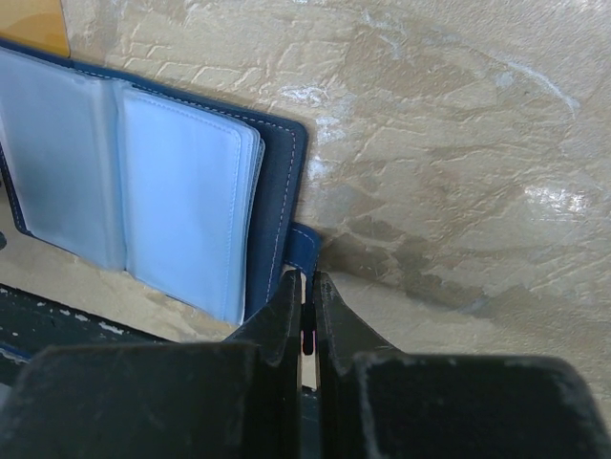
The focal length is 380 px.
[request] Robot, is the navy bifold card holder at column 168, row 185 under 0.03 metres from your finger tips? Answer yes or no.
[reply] no
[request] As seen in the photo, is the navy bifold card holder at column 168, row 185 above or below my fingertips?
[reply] above
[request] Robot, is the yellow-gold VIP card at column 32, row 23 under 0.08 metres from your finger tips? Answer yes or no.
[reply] no
